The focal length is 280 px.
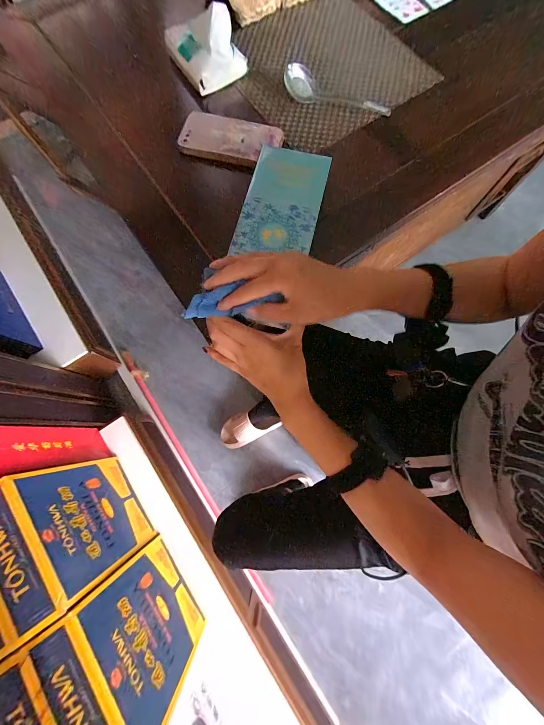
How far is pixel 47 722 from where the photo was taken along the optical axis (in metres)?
0.393

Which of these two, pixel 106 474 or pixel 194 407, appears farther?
pixel 194 407

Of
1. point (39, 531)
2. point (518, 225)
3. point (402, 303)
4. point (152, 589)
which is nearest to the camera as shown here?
point (402, 303)

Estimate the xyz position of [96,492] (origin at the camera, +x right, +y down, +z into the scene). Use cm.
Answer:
(-39.6, 29.4, 63.8)

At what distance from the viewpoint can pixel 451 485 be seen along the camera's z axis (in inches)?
12.59

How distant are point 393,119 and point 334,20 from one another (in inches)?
9.56

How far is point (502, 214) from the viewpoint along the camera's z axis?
1024 mm

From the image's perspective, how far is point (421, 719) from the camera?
2.542 feet

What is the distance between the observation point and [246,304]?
289mm

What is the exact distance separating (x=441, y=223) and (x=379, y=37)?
2.174 ft

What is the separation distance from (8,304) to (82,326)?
7.26 inches

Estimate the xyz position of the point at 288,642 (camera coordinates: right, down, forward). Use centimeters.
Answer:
(4.8, 80.9, 80.6)

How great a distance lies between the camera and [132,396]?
1.008 m

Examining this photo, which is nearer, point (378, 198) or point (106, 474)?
point (378, 198)

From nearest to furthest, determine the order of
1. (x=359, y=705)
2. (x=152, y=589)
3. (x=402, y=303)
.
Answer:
(x=402, y=303) → (x=152, y=589) → (x=359, y=705)

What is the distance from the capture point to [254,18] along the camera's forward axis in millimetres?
486

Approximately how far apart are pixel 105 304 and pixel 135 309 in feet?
0.348

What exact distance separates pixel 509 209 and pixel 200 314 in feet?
4.203

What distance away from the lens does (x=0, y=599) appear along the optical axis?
0.430m

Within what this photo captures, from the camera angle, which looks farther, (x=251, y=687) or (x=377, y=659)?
(x=377, y=659)

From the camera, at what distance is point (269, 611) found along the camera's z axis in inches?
32.66

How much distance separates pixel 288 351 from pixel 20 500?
52.4 centimetres

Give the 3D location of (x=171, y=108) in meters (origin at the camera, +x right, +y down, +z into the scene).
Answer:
(-0.171, -0.434, 0.481)
